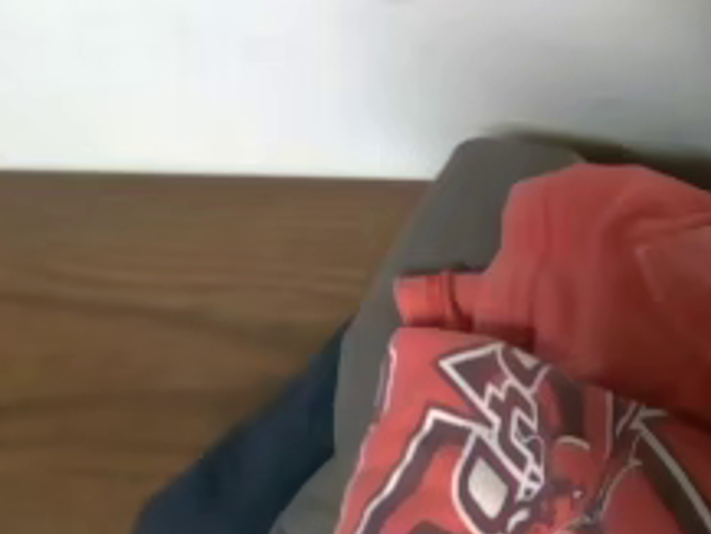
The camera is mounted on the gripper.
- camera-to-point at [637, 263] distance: 31.1 cm
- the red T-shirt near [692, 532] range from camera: 25.5 cm
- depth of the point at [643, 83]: 42.4 cm
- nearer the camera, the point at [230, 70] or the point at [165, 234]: the point at [230, 70]
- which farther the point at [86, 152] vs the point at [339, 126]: the point at [86, 152]
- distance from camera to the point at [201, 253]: 55.7 cm
